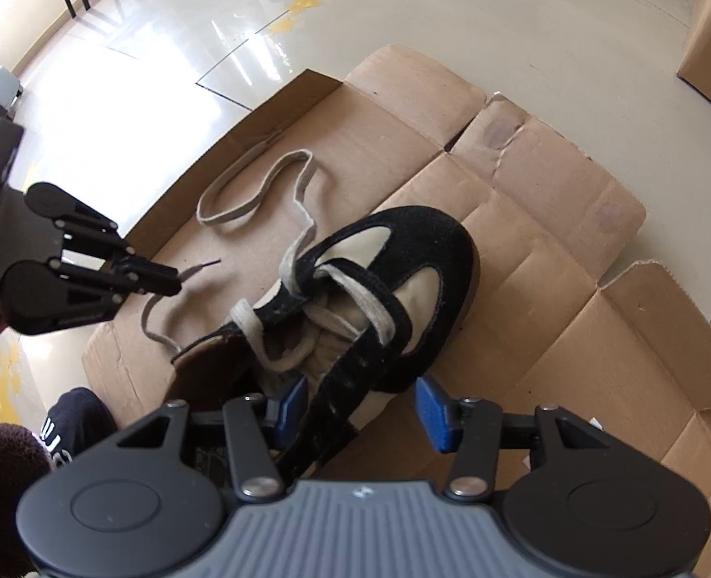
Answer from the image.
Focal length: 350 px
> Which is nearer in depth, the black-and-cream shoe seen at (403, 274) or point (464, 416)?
point (464, 416)
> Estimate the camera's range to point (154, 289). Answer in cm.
24.7
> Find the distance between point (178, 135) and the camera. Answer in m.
0.347
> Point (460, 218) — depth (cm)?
23.6
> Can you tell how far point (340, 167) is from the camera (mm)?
270
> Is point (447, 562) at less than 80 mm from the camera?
yes
